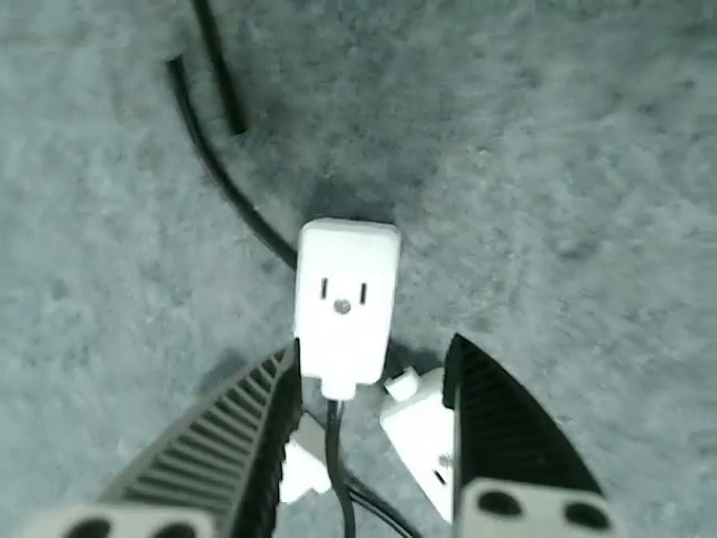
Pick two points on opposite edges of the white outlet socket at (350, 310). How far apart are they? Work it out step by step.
Physical size ≈ 3.2 cm
Opposite edges: (294, 305), (391, 315)
Apparent size = √((391 − 294)² + (315 − 305)²) = 98 px
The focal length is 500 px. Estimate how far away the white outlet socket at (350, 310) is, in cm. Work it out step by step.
Depth = focal length × physical size / apparent size = 500 × 3.2 / 98 = 16.3 cm
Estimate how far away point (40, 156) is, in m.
0.179
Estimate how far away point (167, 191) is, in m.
0.176
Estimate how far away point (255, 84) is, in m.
0.157
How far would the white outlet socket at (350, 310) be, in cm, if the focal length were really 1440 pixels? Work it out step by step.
Depth = focal length × physical size / apparent size = 1440 × 3.2 / 98 = 47.0 cm
